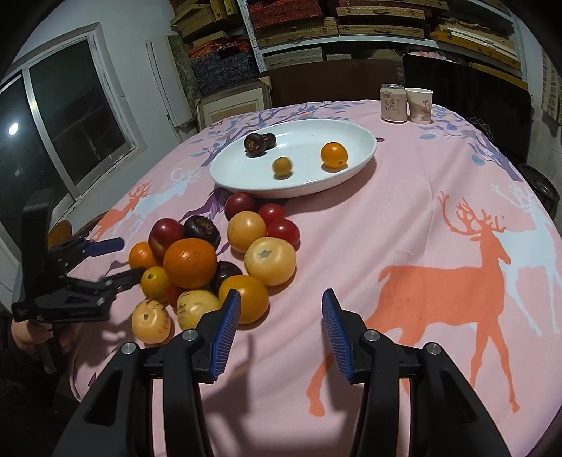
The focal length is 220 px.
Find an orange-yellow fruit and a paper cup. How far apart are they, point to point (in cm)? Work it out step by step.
Orange-yellow fruit: at (246, 297), depth ~ 14.2 cm
Paper cup: at (419, 104), depth ~ 34.6 cm
Difference in the image plane ~ 48.0 cm
Depth difference = 34.6 - 14.2 = 20.4 cm
Distance = sqrt(difference in the image plane**2 + depth difference**2) = sqrt(48.0**2 + 20.4**2) = 52.2 cm
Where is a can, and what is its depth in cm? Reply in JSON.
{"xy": [392, 103], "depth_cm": 36.6}
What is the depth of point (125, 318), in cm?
18.6
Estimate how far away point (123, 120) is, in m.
1.001
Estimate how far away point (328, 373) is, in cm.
12.2
